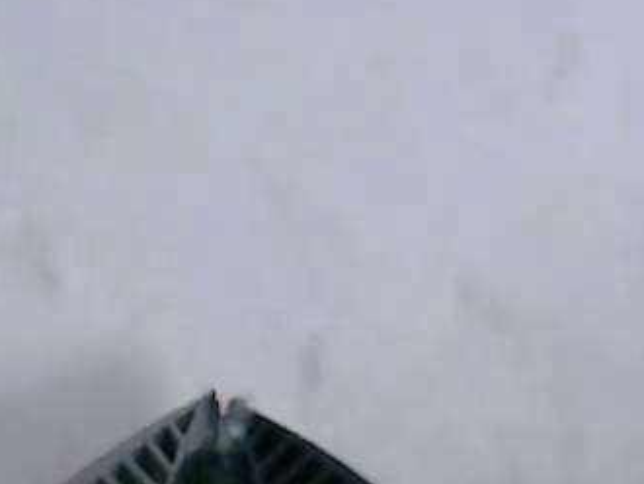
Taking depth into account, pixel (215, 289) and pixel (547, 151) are 5 centimetres apart.
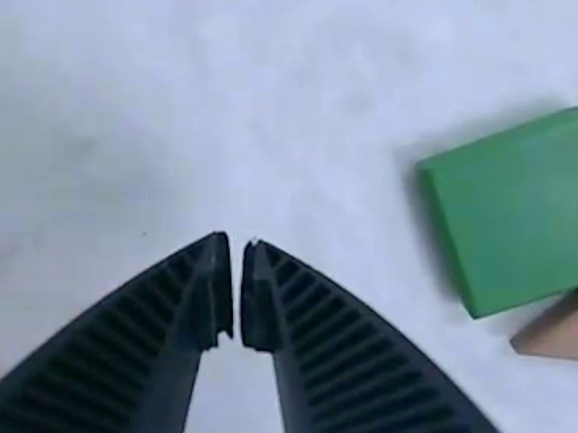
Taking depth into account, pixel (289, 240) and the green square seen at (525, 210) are 5 centimetres apart.
